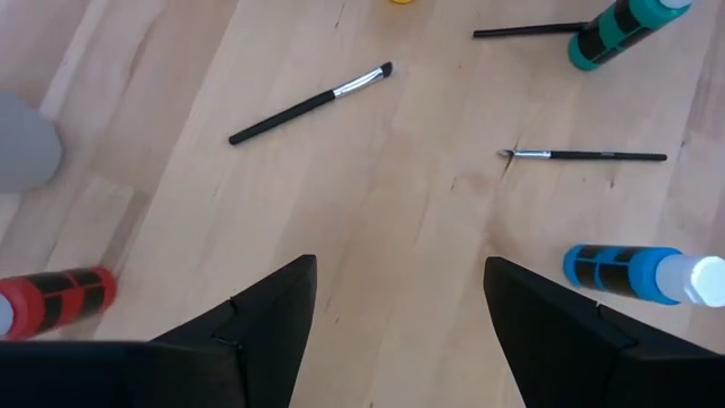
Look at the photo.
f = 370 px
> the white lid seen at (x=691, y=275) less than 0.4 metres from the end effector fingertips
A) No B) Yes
B) Yes
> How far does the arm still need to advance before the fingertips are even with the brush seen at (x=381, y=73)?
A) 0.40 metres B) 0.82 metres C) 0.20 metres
C) 0.20 metres
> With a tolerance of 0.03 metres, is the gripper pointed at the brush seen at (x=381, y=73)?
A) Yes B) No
B) No
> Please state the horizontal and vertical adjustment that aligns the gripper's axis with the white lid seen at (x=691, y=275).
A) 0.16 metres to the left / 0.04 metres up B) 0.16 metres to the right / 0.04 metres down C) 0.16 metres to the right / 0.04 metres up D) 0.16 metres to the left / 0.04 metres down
B) 0.16 metres to the right / 0.04 metres down
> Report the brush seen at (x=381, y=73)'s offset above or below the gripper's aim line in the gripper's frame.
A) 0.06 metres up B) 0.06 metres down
A) 0.06 metres up
